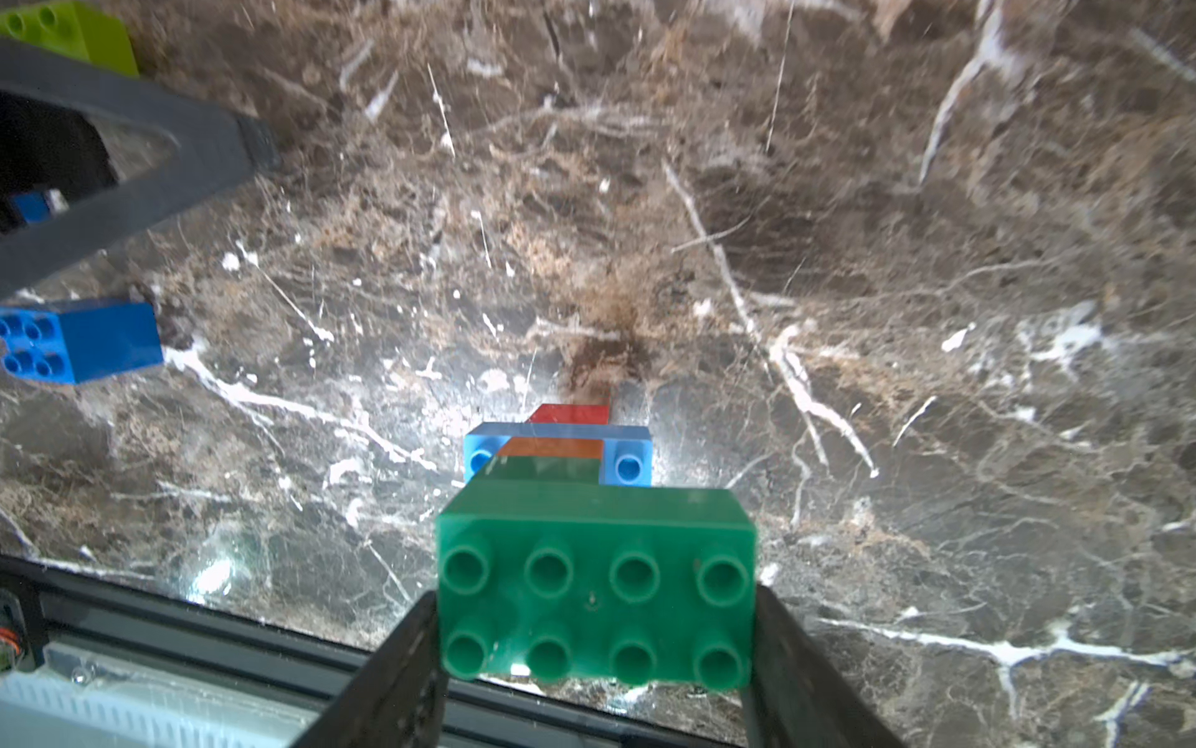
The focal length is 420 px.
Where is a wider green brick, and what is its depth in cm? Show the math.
Pixel: (595, 580)
Endpoints: (440, 576), (753, 590)
Span in the image = sqrt((753 - 440)**2 + (590 - 576)**2) = 313 px
Actual span ~ 6.1 cm
Depth = focal length * actual span / span in the image = 420 * 6.1 / 313 = 8.2 cm
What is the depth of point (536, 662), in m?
0.081
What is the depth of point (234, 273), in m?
0.217
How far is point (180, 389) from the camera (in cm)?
23.8
